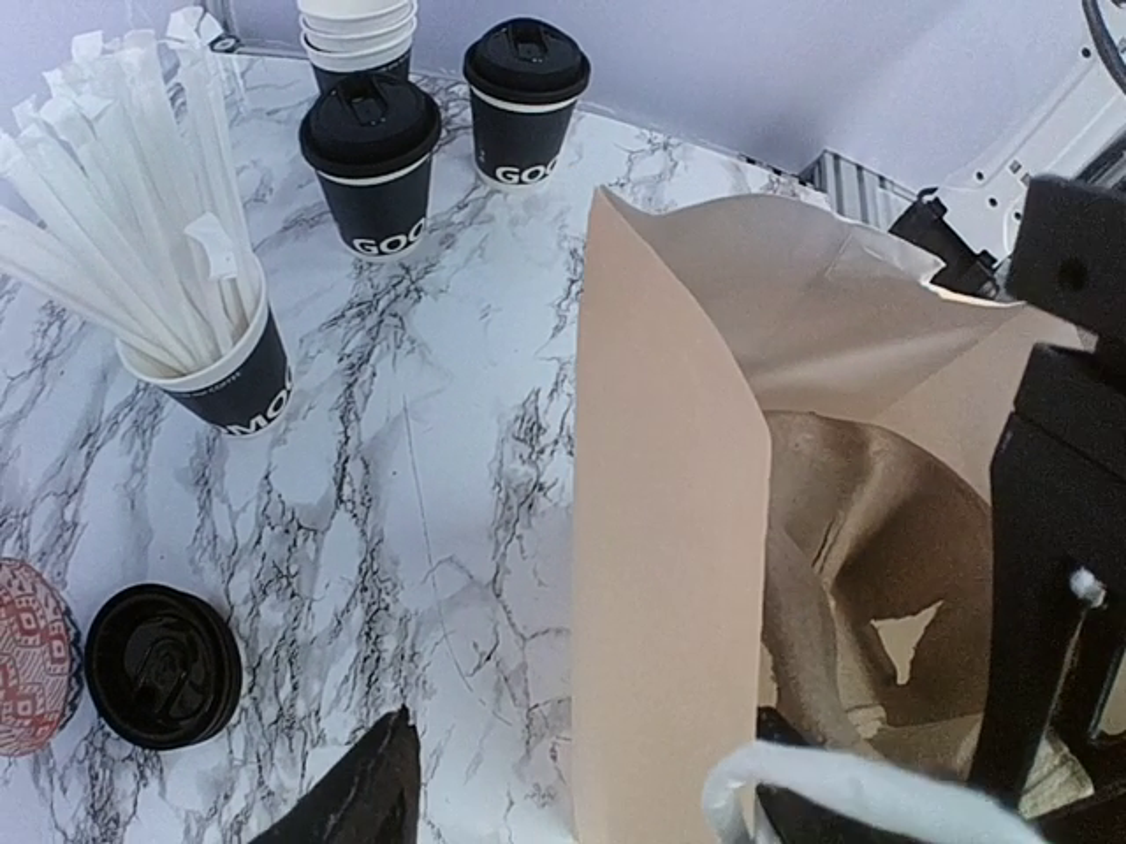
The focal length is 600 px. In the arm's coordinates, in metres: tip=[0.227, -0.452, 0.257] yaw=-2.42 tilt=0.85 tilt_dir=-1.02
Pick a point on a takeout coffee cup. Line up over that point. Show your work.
Takeout coffee cup: pixel (525, 71)
Spot straight below the gripper: (505, 696)
Error right in the image ≈ -0.009 m (measured parallel to the ground, though from here the point appears right of the landing spot)
Error up in the image ≈ 0.365 m
Image right, in the arm's axes = (cos(yaw), sin(yaw)) = (cos(-2.42), sin(-2.42)) = (-0.751, -0.661)
Image up, in the arm's axes = (-sin(yaw), cos(yaw)) = (0.661, -0.751)
Move = error right × image right + error up × image up = -0.009 × (-0.751, -0.661) + 0.365 × (0.661, -0.751) = (0.248, -0.268) m
Target = tip + move = (0.227, -0.452) + (0.248, -0.268) = (0.475, -0.720) m
Distance to move = √(0.248² + (-0.268)²) = 0.365 m
Lined up to begin with (within 0.02 m)? 0.365 ≥ 0.02, so no
